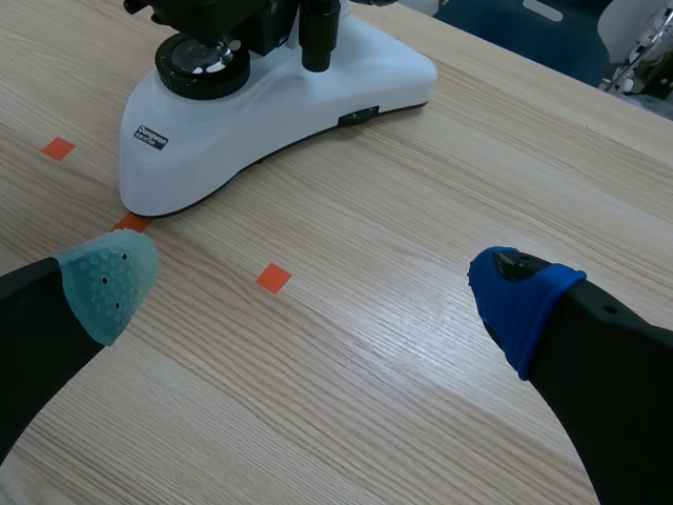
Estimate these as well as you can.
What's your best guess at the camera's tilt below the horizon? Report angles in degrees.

About 61°.

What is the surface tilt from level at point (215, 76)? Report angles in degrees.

About 13°.

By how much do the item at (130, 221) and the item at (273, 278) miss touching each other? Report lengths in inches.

About 3.8 inches.

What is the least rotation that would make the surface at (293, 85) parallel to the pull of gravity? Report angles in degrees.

About 48°.

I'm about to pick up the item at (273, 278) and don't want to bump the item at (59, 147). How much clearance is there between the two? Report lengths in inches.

About 7.7 inches.

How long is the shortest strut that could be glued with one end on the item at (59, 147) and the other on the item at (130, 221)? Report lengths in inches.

About 3.3 inches.

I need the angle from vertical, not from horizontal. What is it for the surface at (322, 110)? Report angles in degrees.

About 7°.

